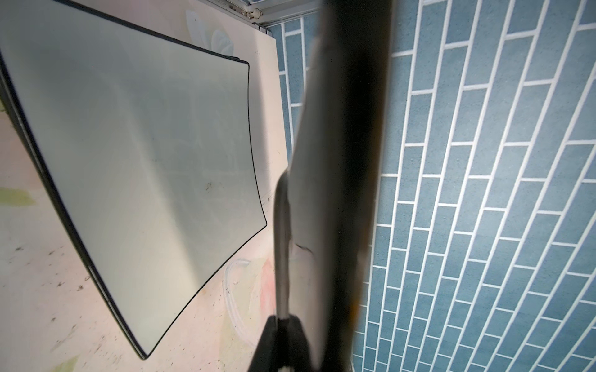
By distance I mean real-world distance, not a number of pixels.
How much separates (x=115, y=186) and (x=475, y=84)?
0.533 metres

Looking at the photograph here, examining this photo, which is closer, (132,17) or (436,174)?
(132,17)

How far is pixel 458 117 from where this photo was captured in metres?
0.392

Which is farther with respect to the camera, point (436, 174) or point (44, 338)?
point (436, 174)

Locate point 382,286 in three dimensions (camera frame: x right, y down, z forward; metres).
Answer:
(0.267, 0.224, 0.602)

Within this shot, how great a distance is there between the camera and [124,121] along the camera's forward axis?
15.9 centimetres

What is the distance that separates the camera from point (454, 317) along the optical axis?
0.564m

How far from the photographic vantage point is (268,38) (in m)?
0.385

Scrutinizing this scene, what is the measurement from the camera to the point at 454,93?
1.245 ft

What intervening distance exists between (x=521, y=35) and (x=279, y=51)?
15.92 inches

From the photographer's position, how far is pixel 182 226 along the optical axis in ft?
0.683

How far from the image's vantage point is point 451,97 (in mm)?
383

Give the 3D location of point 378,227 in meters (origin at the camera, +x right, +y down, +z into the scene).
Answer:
(0.227, 0.058, 0.533)

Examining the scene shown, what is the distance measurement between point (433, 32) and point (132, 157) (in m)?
0.481

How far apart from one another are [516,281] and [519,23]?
477 millimetres

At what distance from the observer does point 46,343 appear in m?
0.134

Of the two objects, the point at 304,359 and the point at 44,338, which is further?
the point at 44,338
